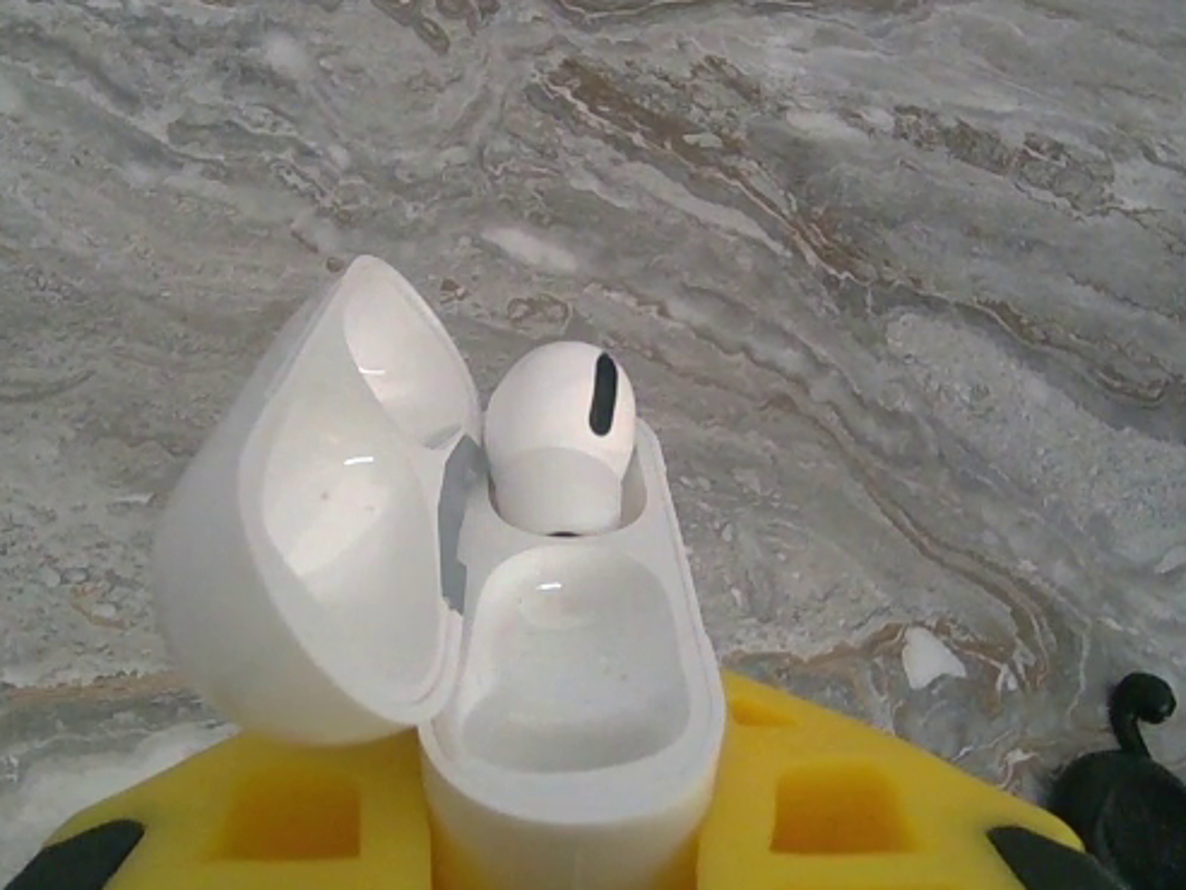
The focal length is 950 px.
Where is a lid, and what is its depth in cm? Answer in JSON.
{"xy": [304, 614], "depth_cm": 5.9}
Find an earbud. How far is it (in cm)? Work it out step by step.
Pixel: (561, 422)
Edges: (484, 438), (633, 438)
Apparent size = 633 - 484 = 149 px
Physical size ≈ 1.3 cm
Depth = focal length * physical size / apparent size = 950 * 1.3 / 149 = 8.3 cm
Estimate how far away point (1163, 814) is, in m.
0.262
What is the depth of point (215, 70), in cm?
31.5
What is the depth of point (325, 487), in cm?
6.5
